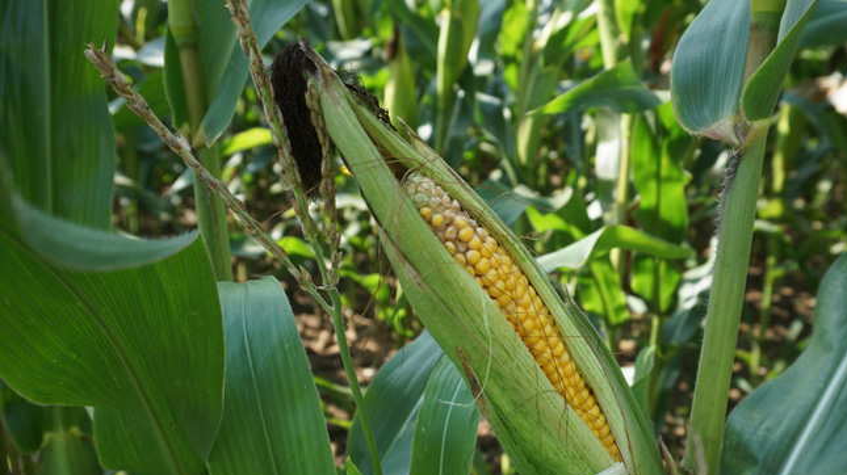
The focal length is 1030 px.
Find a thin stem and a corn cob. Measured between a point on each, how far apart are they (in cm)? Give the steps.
Thin stem: at (307, 228), depth ≈ 43.8 cm
Corn cob: at (508, 297), depth ≈ 46.9 cm
Gap across the image ≈ 9.1 cm
Depth gap = 46.9 − 43.8 = 3.1 cm
Straight-line distance = √(gap across the image² + depth gap²) = √(9.1² + 3.1²) = 9.6 cm
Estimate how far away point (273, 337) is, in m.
0.52
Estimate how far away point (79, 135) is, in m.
0.56
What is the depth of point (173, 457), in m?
0.53
